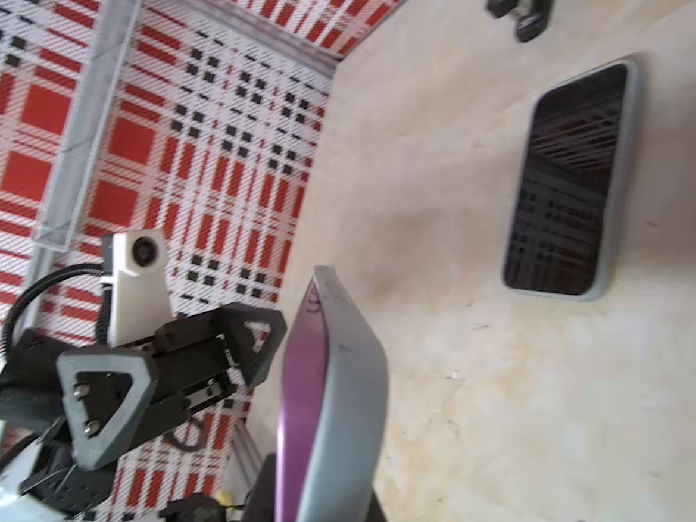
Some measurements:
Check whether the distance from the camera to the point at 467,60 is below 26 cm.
no
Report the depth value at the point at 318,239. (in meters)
0.677
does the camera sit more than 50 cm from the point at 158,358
no
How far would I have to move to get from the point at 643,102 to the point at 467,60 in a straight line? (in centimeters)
20.7
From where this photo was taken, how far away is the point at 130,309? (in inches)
11.3
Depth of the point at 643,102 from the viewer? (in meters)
0.274
